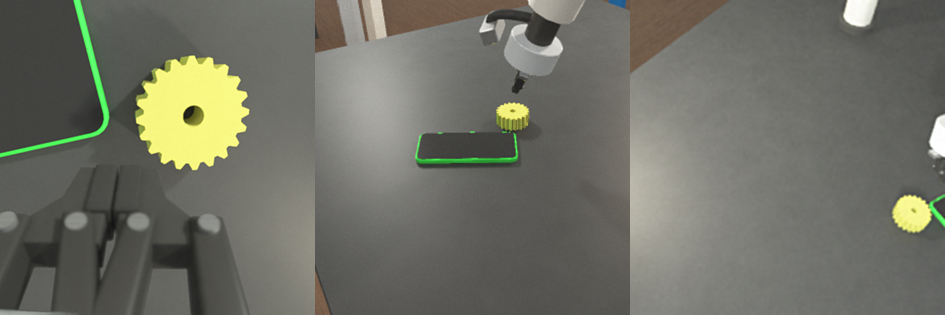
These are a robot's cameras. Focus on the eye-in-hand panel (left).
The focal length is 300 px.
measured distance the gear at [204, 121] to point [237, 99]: 1.9 cm
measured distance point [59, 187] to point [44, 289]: 7.2 cm
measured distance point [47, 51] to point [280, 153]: 14.0 cm
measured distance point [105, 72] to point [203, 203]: 9.6 cm
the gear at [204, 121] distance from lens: 14.4 cm
